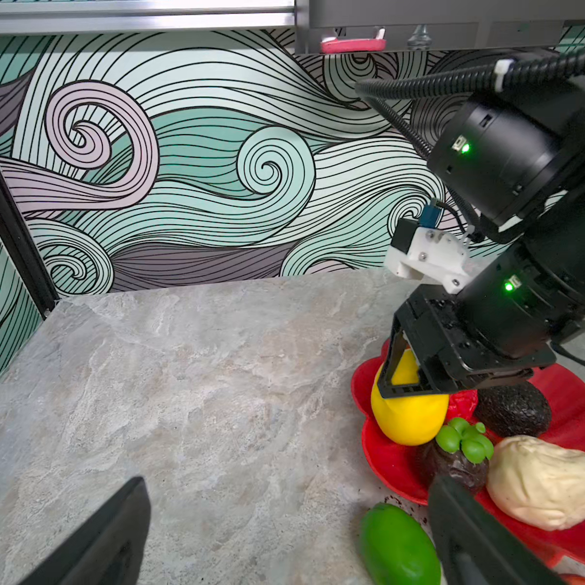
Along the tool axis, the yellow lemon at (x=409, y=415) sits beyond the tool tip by 0.151 m.
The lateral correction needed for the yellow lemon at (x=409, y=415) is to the right.
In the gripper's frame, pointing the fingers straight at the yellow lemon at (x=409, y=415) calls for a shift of 0.108 m to the right and 0.124 m down.
